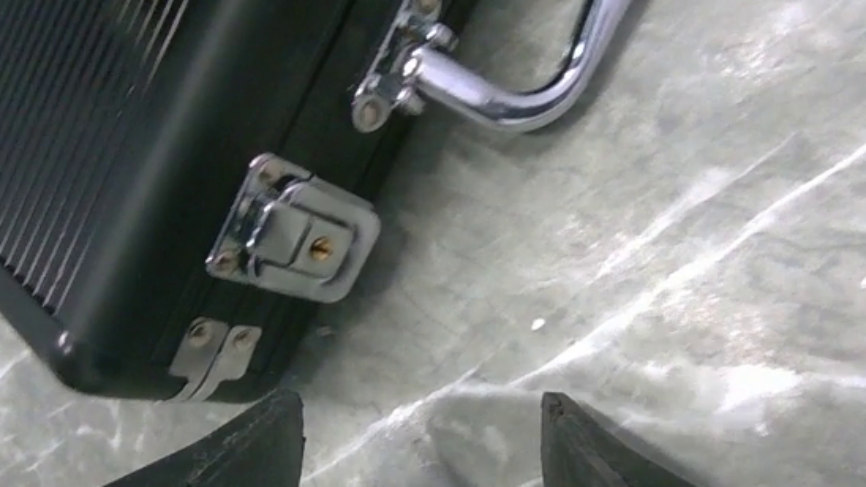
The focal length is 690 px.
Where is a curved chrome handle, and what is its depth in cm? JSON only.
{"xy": [416, 71], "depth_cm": 14.9}
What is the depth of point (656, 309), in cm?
14.7
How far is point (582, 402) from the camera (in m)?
0.152
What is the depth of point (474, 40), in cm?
17.8
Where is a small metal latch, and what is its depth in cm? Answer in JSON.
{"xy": [296, 241], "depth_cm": 15.6}
